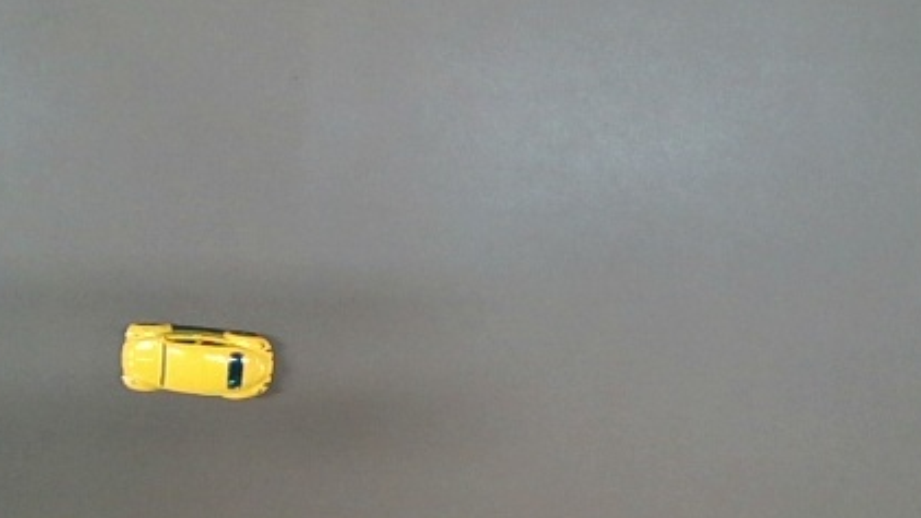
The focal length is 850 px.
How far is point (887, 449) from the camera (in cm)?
62.2
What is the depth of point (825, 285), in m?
0.612
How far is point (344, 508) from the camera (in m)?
0.623
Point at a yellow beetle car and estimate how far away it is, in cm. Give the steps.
Location: (197, 363)
Edges: (120, 355), (275, 367)
Span in pixels = sqrt((275 - 120)**2 + (367 - 355)**2) = 155 px
Actual span ~ 10.5 cm
Depth = focal length * actual span / span in pixels = 850 * 10.5 / 155 = 57.6 cm
